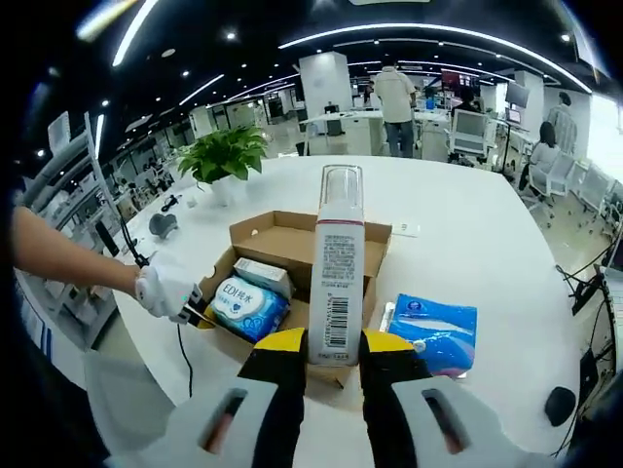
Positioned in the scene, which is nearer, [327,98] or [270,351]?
[270,351]

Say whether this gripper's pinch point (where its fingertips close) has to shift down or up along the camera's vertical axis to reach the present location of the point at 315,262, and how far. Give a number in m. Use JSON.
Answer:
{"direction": "up", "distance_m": 0.043}

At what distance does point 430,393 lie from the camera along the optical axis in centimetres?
5.1

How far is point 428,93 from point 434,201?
5.210 m

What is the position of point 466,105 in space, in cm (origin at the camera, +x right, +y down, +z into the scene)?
(160.8, -153.2, 159.4)

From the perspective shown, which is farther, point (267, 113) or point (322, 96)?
point (267, 113)

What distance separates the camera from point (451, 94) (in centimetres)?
201.7

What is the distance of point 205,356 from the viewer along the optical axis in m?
0.288

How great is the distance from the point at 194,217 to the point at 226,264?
0.547m

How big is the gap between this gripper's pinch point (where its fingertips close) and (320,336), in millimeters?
37

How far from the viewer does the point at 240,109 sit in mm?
4921

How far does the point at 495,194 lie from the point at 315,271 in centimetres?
81.7

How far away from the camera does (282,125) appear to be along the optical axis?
16.411 feet

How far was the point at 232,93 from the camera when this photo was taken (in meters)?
4.579

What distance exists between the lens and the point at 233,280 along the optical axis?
1.160 feet

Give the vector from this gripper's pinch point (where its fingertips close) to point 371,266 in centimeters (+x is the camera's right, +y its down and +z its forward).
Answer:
(5.8, -1.1, 19.1)

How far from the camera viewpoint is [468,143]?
1748 millimetres

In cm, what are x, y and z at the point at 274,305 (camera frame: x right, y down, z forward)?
(-8.5, 10.9, 31.5)

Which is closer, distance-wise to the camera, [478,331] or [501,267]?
[478,331]

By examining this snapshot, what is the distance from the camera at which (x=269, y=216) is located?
48.9cm

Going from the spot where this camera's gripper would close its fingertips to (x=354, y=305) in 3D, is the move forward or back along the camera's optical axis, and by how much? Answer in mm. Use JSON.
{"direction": "back", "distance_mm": 30}

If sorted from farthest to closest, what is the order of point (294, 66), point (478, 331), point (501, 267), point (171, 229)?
point (294, 66)
point (171, 229)
point (501, 267)
point (478, 331)

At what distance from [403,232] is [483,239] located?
0.222 meters

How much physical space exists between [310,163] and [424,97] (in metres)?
4.795

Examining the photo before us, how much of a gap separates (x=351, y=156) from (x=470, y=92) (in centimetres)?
260.9

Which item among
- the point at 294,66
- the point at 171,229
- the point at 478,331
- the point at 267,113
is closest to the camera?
the point at 478,331

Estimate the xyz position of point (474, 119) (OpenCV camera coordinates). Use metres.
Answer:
(1.593, -1.289, 1.521)
